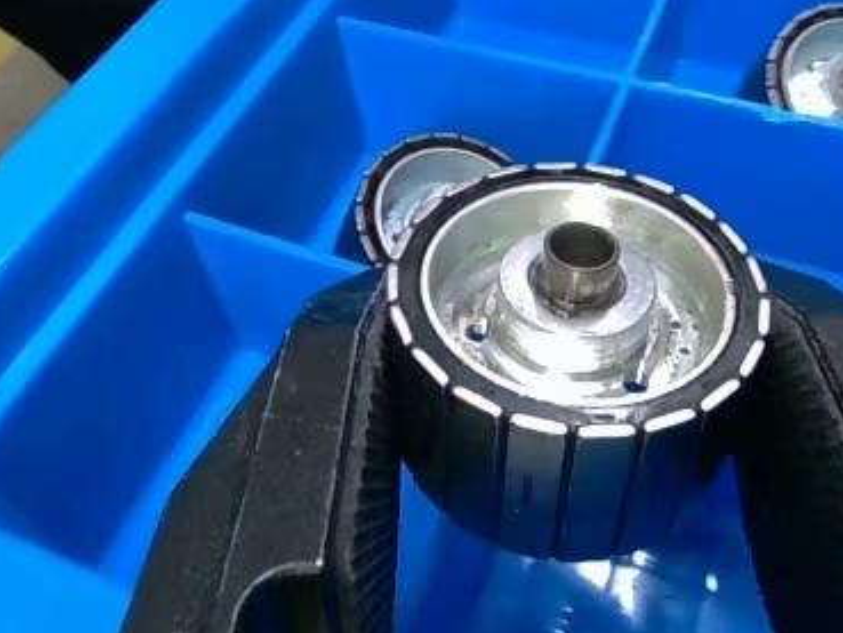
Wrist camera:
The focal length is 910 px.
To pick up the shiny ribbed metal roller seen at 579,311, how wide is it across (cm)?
3.3
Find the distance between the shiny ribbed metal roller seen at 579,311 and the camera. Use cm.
8.0
